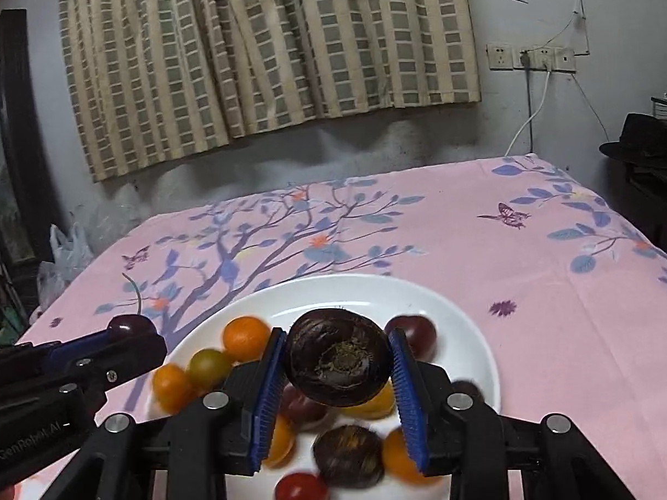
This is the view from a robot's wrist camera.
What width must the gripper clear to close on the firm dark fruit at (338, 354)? Something like 3.4 centimeters.
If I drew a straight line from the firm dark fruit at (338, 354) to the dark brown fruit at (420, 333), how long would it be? Estimated: 14.9 centimeters.
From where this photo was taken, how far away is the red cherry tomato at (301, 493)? The red cherry tomato at (301, 493) sits about 14.6 centimeters away.
